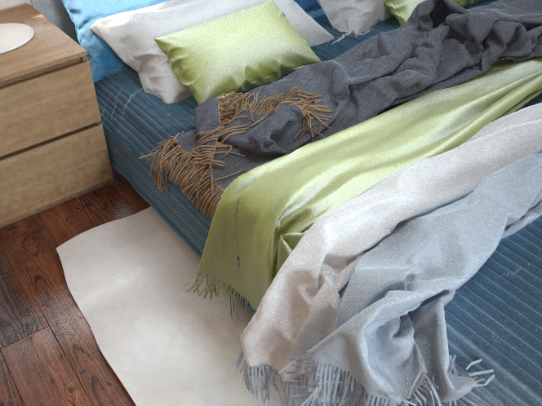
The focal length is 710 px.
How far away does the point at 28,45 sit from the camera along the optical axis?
2233 mm

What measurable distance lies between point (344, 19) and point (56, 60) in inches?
44.0

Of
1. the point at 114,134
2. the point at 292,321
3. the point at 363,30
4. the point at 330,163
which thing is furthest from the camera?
the point at 363,30

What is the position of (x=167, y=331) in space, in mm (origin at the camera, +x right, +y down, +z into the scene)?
(-265, 324, 1871)

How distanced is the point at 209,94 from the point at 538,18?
1091 mm

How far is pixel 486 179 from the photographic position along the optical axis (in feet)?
5.64

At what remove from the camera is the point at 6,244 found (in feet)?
7.35

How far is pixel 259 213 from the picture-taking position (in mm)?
1699

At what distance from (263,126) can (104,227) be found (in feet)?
2.12

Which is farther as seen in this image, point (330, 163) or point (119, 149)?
point (119, 149)

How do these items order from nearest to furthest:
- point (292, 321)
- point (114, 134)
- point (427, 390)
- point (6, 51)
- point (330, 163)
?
point (427, 390), point (292, 321), point (330, 163), point (6, 51), point (114, 134)

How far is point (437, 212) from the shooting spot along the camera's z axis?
166 cm

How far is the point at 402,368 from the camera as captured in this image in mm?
1388

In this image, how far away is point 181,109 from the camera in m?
2.25

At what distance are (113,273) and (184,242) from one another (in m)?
0.23

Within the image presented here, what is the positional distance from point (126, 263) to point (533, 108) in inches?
48.1

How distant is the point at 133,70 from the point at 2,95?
568mm

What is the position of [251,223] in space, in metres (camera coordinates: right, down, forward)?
(-0.05, 0.05, 1.72)

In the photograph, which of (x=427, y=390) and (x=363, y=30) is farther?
(x=363, y=30)

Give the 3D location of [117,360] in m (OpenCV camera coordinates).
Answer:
(-0.38, 0.38, 1.81)

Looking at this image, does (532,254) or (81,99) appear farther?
(81,99)

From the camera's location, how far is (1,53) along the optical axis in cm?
219

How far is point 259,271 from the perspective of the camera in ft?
5.56
